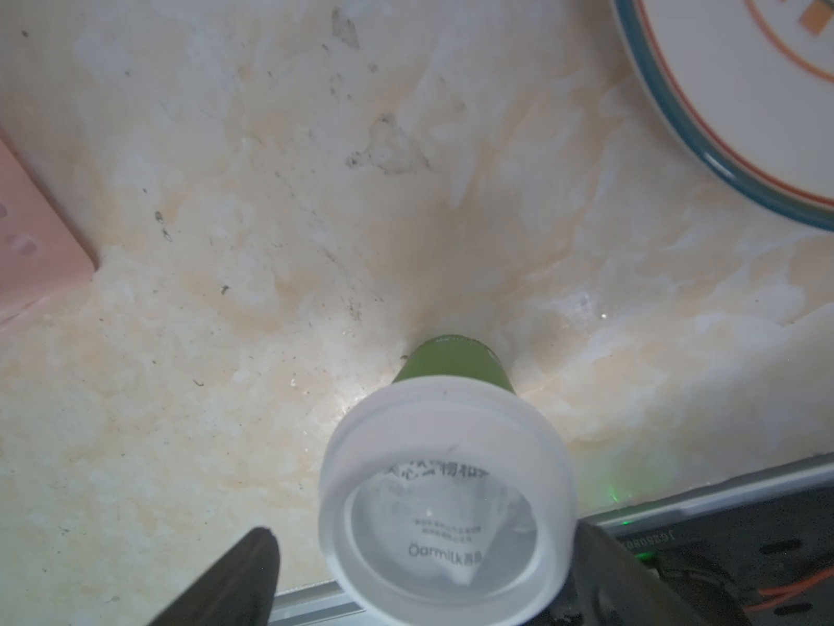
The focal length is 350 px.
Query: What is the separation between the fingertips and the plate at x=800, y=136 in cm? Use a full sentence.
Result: Measured at the fingertips, my distance to the plate at x=800, y=136 is 15.0 centimetres.
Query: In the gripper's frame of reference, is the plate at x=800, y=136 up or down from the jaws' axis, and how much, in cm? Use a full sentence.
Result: In the gripper's own frame, the vertical correction needed to align with the plate at x=800, y=136 is 9.0 centimetres up.
